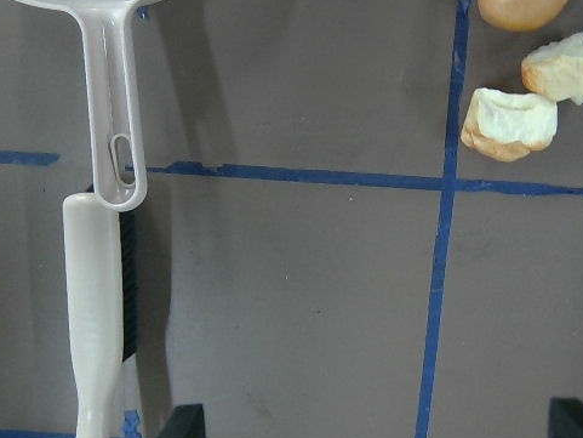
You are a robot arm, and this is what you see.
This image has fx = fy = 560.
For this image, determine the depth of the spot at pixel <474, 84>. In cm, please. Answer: Roughly 40.6 centimeters.
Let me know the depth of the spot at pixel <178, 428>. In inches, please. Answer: Somewhere near 5.2 inches.
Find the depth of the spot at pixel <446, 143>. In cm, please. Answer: Depth: 41.7 centimeters.
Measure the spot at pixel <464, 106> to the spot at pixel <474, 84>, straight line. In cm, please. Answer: About 1.7 centimeters apart.
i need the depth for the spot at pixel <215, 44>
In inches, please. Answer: It's roughly 16.5 inches from the lens.
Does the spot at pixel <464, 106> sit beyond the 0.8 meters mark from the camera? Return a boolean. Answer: False
